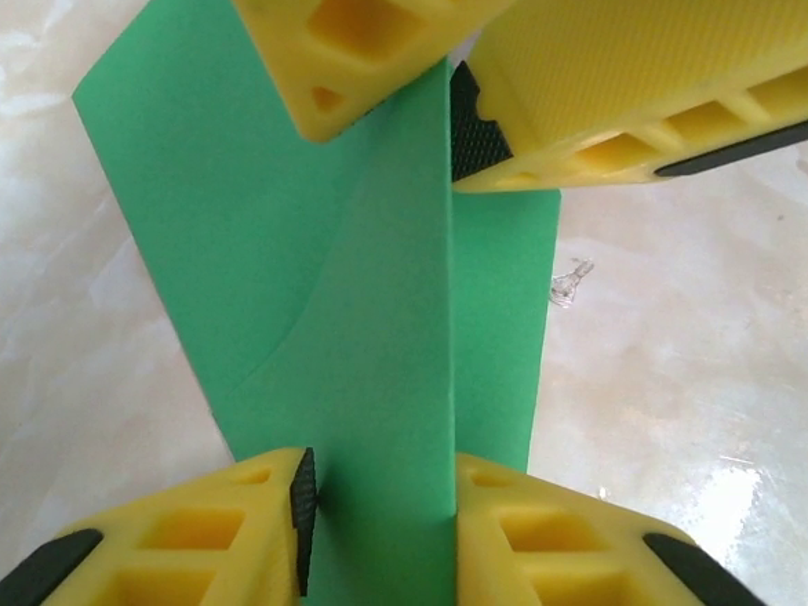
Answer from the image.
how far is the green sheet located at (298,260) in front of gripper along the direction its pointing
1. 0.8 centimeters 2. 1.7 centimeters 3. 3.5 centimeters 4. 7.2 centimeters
3
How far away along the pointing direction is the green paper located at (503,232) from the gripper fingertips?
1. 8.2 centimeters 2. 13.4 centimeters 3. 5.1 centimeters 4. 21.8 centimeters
3
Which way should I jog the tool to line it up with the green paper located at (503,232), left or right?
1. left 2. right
2
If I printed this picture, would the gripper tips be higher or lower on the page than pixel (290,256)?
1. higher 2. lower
2
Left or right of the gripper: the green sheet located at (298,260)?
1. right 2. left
2
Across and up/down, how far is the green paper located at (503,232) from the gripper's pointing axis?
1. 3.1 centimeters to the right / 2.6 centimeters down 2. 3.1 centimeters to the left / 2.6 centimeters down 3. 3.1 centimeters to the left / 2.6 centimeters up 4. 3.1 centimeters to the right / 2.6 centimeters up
4
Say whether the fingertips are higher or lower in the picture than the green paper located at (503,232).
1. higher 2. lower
2
